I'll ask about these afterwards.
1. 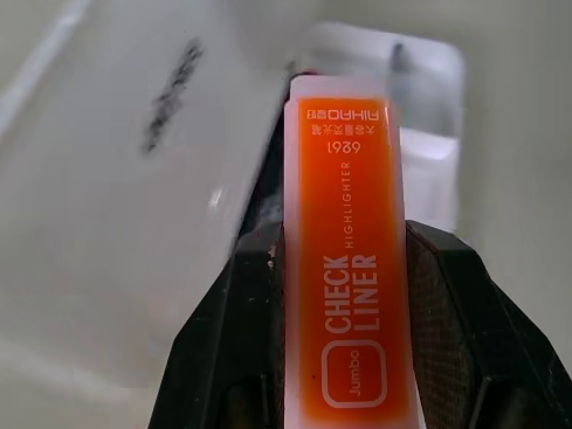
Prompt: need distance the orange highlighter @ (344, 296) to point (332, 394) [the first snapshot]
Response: 0.018 m

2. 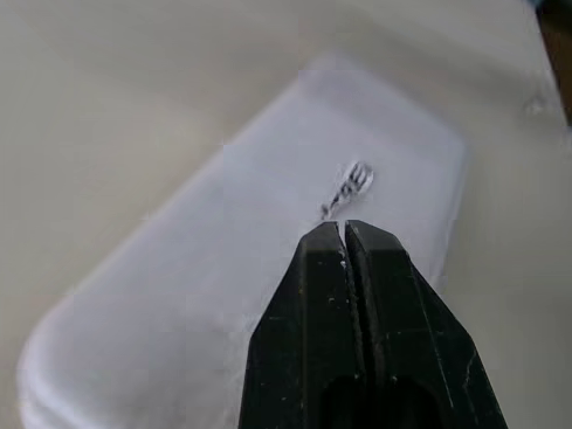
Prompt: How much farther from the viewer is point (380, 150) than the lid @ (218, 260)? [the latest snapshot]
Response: 0.071 m

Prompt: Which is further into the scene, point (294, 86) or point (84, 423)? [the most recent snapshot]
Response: Point (294, 86)

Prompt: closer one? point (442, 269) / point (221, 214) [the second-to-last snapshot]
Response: Point (442, 269)

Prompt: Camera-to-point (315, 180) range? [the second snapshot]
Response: 0.173 m

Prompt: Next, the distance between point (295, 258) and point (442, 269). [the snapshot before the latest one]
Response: 0.029 m

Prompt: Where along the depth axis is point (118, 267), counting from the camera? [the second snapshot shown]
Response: 0.122 m

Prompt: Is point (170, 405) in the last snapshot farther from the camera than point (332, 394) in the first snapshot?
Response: Yes

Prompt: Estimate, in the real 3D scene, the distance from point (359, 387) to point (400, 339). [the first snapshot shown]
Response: 0.012 m

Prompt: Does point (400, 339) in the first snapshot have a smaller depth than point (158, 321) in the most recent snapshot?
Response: Yes

